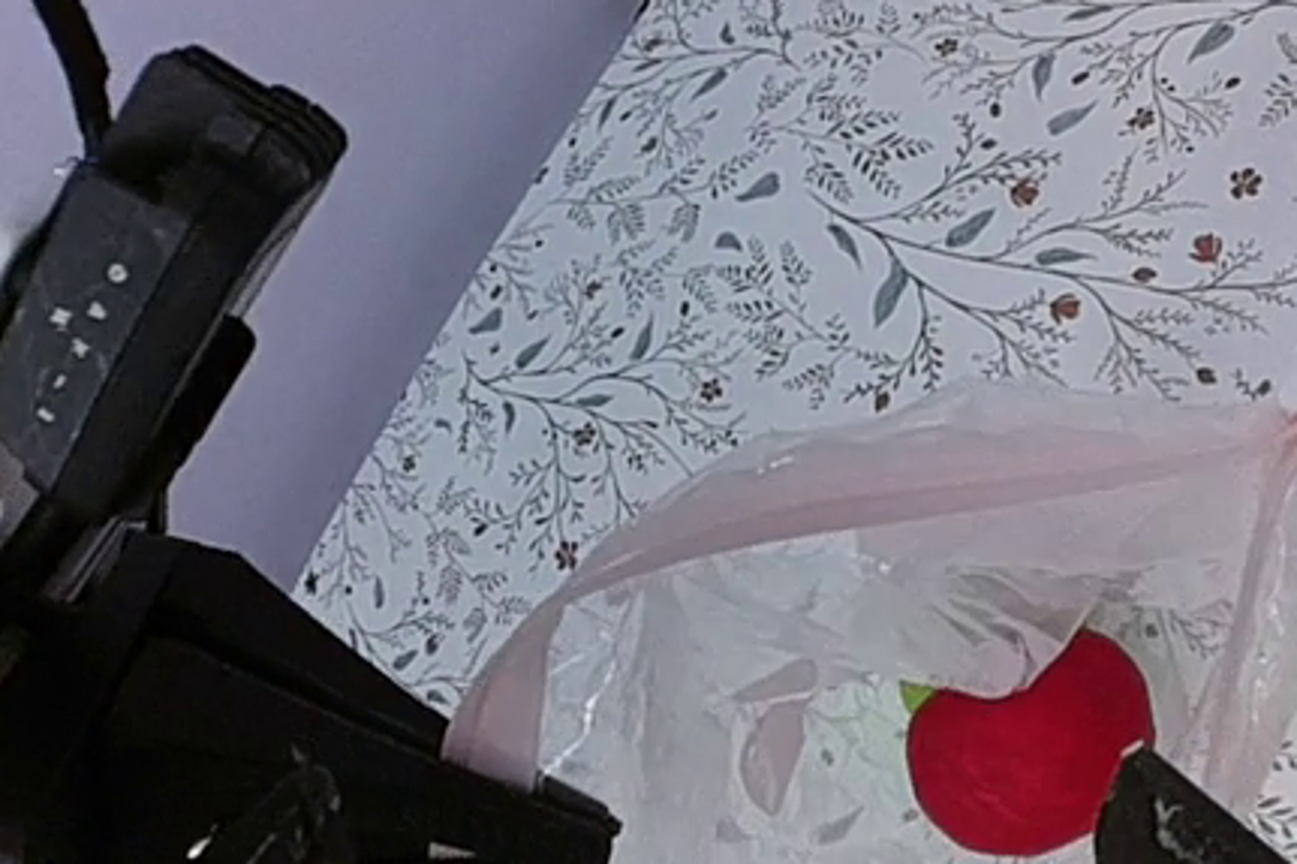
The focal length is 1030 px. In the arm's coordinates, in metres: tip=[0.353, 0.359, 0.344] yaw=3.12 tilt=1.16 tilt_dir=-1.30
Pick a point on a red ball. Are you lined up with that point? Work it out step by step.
Red ball: pixel (1036, 799)
Where the gripper would land if it went straight down: (1197, 860)
Error right in the picture: about -0.032 m
Error up in the picture: about 0.024 m
Picture right, in the arm's axes = (cos(yaw), sin(yaw)) = (cos(3.12), sin(3.12)) = (-1.000, 0.022)
Picture up, in the arm's axes = (-sin(yaw), cos(yaw)) = (-0.022, -1.000)
Move = error right * picture right + error up * picture up = -0.032 * (-1.000, 0.022) + 0.024 * (-0.022, -1.000) = (0.031, -0.025) m
New position = tip + move = (0.353, 0.359) + (0.031, -0.025) = (0.384, 0.334) m
Length of the move = sqrt(0.031^2 + (-0.025)^2) = 0.040 m
Lined up (within 0.02 m)? 0.040 >= 0.02, so no
